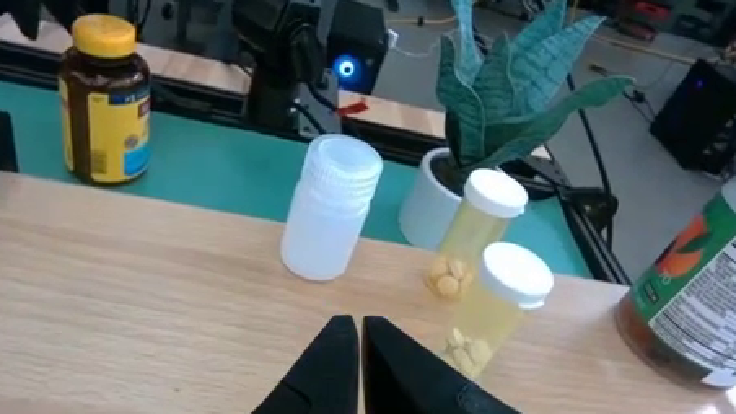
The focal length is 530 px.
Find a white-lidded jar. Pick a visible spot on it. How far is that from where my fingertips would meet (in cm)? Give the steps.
Where the fingertips would meet: at (371, 345), depth ≈ 10.9 cm
White-lidded jar: at (342, 168), depth ≈ 21.1 cm
Ahead = object depth - fingertip depth = 21.1 - 10.9 = 10.2 cm
Right of the fingertips ≈ -0.2 cm
Down from the fingertips ≈ -5.2 cm
Straight-line distance = √(ahead² + right² + down²) = √(10.2² + (-0.2)² + (-5.2)²) = 11.5 cm
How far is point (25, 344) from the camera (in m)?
0.187
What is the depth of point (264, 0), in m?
0.504
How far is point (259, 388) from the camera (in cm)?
19.7
